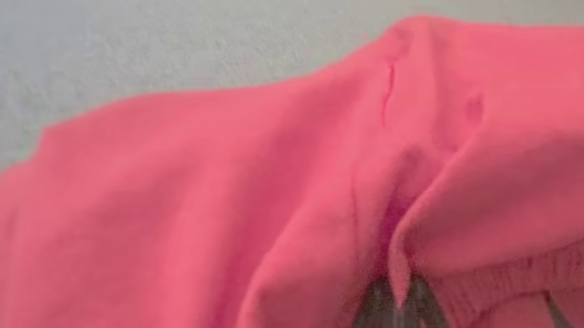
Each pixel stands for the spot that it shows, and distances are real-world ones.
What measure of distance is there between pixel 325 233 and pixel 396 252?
14 millimetres

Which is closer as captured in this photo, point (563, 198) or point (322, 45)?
point (563, 198)

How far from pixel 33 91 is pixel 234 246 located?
0.17 metres

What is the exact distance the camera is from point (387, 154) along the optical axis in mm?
94

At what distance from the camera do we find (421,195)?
3.47 inches

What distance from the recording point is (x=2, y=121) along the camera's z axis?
210 mm

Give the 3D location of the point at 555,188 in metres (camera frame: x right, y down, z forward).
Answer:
(0.054, 0.004, 0.088)

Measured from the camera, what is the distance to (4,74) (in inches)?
9.33

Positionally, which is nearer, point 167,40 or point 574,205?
point 574,205

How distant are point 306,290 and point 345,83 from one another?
0.178 ft

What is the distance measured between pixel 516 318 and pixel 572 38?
80mm

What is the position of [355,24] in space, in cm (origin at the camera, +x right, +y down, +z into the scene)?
(3.9, -8.3, 29.3)

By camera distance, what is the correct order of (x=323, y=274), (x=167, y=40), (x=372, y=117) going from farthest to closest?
(x=167, y=40)
(x=372, y=117)
(x=323, y=274)

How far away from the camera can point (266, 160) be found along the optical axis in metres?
0.10

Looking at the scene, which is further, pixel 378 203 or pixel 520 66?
pixel 520 66

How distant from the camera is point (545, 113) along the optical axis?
0.289 feet

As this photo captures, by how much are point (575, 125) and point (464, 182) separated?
2.5 centimetres

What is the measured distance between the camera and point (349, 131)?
10.7 cm

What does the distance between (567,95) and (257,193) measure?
70 mm

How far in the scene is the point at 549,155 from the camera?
85 millimetres

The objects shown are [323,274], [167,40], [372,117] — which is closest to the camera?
[323,274]

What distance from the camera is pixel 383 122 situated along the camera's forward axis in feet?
0.34

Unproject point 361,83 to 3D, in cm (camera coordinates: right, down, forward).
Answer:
(1.7, -2.0, 11.7)
